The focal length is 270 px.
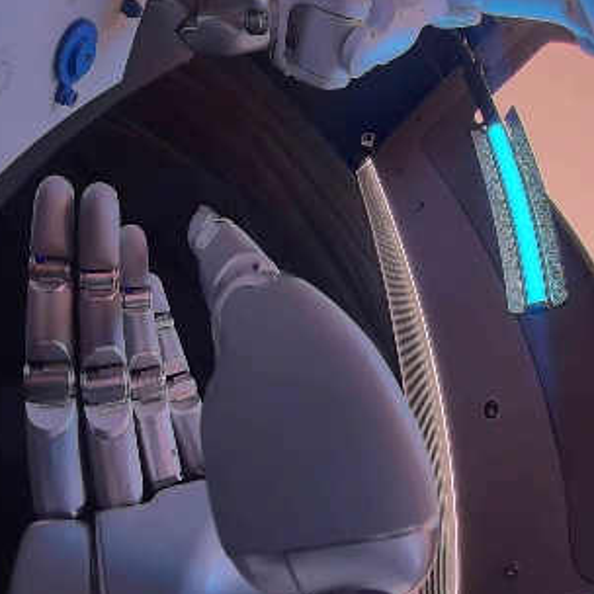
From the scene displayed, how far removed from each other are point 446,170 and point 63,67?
2.445m

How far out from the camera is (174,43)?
1.480ft

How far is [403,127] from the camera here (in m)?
2.715

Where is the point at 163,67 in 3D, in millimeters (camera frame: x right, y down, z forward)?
(-279, -441, 476)

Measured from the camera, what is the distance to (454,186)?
1.879 metres

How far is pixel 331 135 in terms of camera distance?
2.938 meters

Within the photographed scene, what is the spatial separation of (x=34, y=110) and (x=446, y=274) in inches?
78.64

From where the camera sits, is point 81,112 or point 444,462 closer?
point 81,112

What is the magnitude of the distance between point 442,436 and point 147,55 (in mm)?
1665

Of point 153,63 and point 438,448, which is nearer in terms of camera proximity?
point 153,63

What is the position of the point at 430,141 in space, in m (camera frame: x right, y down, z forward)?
(1.311, -1.162, 2.264)

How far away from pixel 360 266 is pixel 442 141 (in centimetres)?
132.8

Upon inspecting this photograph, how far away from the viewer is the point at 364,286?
177.2 cm

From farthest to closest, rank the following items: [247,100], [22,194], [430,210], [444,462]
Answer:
[430,210]
[247,100]
[444,462]
[22,194]

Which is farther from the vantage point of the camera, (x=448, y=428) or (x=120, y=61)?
(x=448, y=428)

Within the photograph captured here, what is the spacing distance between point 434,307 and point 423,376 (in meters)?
0.383

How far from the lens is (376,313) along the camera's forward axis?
1769 mm

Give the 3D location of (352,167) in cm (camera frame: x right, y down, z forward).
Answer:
(73.4, -128.9, 320.1)

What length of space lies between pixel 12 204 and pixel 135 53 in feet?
0.936

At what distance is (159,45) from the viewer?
0.385 metres

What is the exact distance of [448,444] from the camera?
1.208m

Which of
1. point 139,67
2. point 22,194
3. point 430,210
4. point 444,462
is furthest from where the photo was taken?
point 430,210

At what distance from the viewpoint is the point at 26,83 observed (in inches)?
4.83
